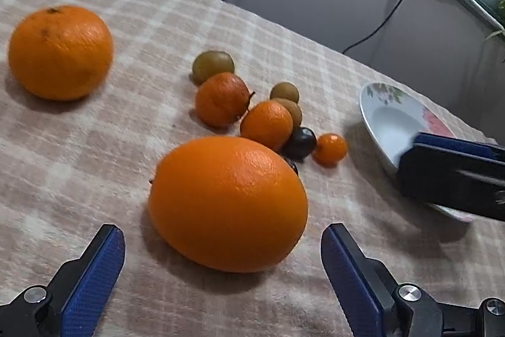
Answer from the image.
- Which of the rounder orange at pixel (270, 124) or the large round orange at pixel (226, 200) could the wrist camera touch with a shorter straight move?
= the large round orange
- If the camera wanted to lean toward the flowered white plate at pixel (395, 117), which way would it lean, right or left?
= right
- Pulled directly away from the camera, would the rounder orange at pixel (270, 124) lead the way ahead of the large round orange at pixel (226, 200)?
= yes
